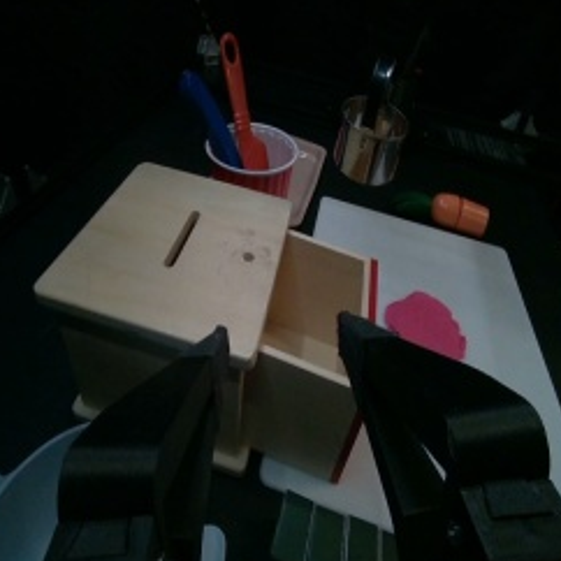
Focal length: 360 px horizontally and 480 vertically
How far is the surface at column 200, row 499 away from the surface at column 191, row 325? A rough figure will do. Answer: ~12 centimeters
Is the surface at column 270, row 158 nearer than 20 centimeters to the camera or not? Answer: nope
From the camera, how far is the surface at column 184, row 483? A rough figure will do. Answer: ~11 centimeters
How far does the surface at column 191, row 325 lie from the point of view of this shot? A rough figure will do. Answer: ~22 centimeters
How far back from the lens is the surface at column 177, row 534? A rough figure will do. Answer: ~10 centimeters
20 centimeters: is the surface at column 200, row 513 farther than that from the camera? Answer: nope
